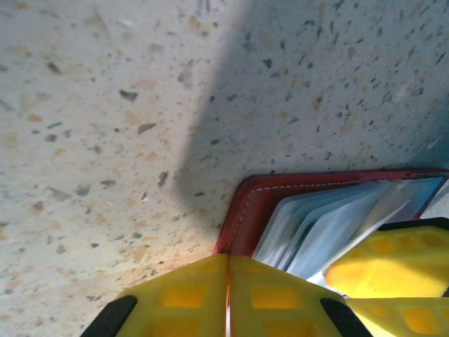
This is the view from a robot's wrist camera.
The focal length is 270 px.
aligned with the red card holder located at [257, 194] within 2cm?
No.
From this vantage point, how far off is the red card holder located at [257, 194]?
8.1cm.
